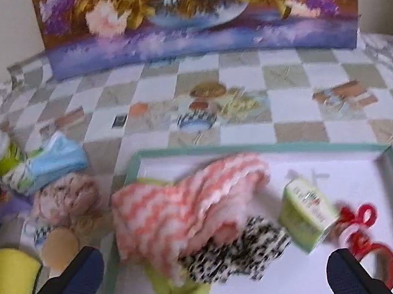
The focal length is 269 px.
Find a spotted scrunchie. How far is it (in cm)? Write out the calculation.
Pixel: (243, 255)
Endpoints: (196, 283), (285, 231)
Apparent span = √((285 − 196)² + (283 − 231)²) = 103 px
Real span ≈ 8.2 cm
Depth = focal length × real span ÷ apparent span = 269 × 8.2 ÷ 103 = 21.4 cm
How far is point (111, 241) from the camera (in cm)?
27.0
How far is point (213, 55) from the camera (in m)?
0.433
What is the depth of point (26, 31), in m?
0.467
